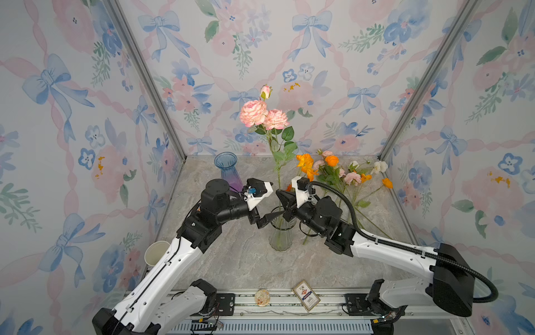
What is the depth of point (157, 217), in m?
1.01
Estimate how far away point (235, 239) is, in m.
0.92
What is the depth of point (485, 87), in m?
0.67
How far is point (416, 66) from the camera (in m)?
0.87
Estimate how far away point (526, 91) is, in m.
0.56
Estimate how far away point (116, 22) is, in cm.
72.3
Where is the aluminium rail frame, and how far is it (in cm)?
(279, 316), 73.8 cm
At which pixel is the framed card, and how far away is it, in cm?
(307, 296), 76.2 cm
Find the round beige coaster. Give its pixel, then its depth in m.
(262, 297), 0.775 m
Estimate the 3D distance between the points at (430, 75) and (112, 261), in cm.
140.7
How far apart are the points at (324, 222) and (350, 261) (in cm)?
41.4
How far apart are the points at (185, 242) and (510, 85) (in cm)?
97.8
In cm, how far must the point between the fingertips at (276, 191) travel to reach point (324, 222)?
20.7
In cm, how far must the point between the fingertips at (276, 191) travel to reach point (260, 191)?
21.0
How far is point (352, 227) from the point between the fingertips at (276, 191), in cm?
26.3
